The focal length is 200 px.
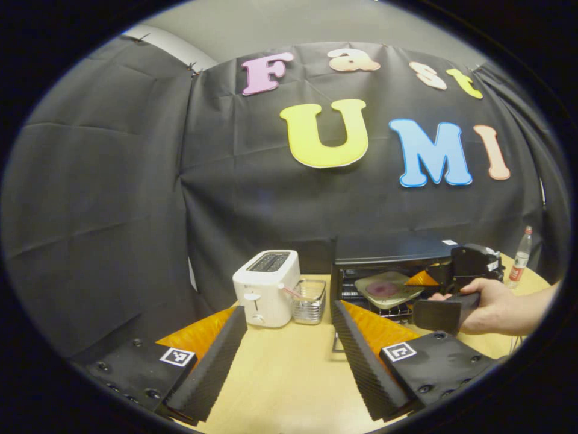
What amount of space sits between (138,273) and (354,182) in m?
0.906

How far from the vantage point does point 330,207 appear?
2.362 ft

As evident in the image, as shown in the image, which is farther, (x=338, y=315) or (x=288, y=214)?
(x=288, y=214)

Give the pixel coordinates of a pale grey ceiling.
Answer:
(282, 27)

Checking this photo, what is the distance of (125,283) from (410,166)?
46.68 inches

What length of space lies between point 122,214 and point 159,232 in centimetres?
17.9

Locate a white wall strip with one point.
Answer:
(168,42)

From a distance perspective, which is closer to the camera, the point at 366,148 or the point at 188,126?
the point at 366,148

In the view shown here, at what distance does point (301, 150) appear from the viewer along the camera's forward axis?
2.353ft

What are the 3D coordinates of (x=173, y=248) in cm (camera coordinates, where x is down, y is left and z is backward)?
(14.8, 48.0, -69.0)

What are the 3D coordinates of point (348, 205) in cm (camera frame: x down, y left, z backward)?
(-5.1, -22.7, -70.3)

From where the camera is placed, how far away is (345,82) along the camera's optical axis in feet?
2.139

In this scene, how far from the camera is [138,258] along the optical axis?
53.4 centimetres

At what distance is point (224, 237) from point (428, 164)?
3.126 ft

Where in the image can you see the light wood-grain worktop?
(282, 374)

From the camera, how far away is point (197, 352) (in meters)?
0.068

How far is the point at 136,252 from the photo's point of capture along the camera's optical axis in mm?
530

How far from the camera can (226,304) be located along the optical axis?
0.889 m

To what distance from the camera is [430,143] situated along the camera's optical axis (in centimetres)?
58.9

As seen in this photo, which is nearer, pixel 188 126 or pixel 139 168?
pixel 139 168
